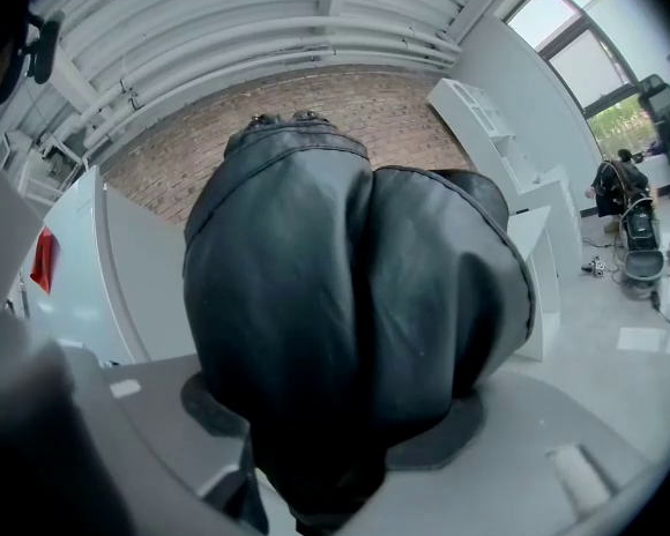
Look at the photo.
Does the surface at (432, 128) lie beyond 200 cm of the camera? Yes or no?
No.
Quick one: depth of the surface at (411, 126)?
Around 107.6 cm.
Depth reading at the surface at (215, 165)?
Depth: 77.9 cm.
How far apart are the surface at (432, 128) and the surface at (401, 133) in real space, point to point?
About 40.3 cm, straight-line.
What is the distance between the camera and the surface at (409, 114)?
That's 108.1 cm.
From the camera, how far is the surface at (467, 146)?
Approximately 107.1 cm.
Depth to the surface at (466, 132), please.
100.2 cm, roughly.
